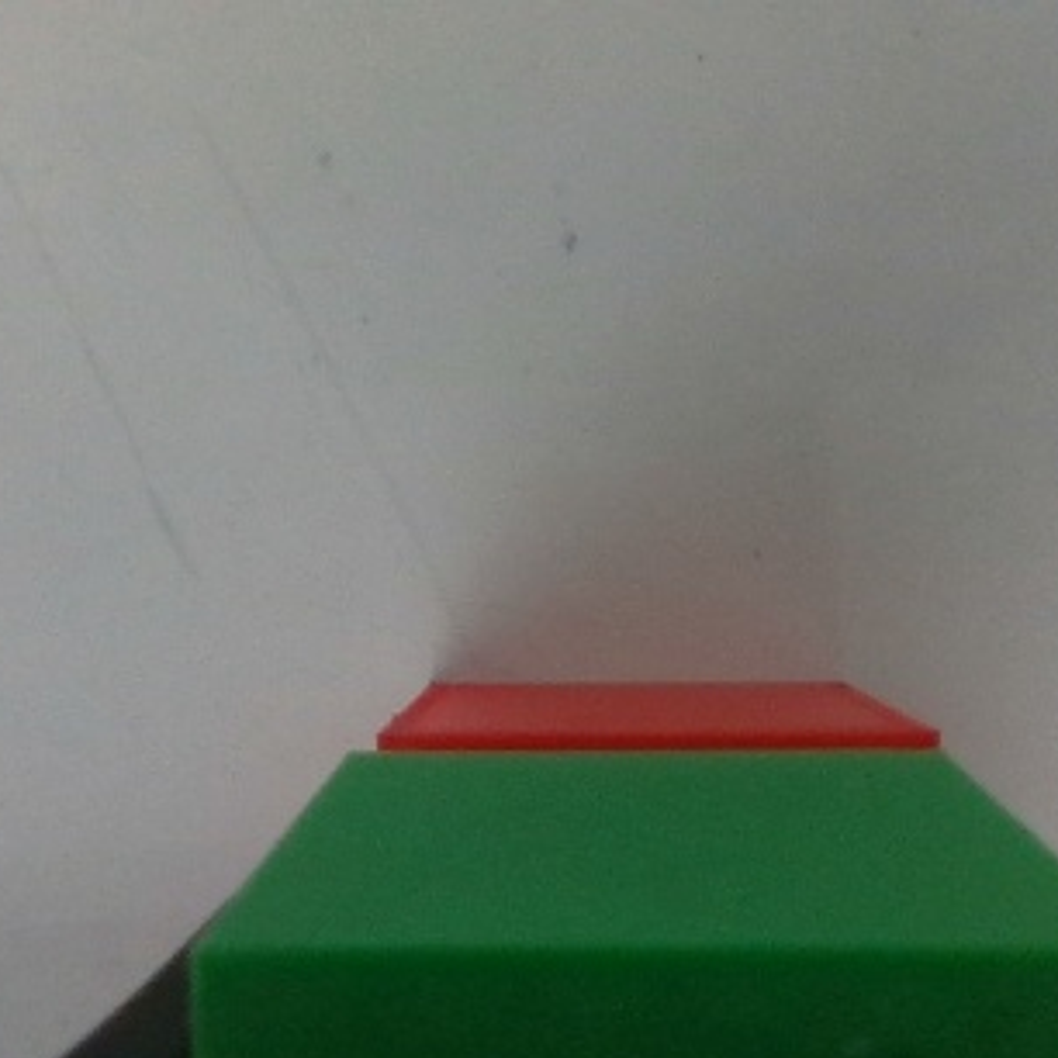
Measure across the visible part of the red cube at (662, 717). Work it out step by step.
Actual size ≈ 5.8 cm
Edges: (395, 717), (911, 717)
Size in pixels = 911 - 395 = 516 px
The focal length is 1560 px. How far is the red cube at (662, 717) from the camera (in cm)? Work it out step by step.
Depth = focal length * actual size / size in pixels = 1560 * 5.8 / 516 = 17.5 cm
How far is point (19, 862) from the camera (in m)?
0.187
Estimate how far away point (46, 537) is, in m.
0.183
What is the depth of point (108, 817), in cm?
18.6
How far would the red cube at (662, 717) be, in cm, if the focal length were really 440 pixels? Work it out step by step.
Depth = focal length * actual size / size in pixels = 440 * 5.8 / 516 = 4.9 cm
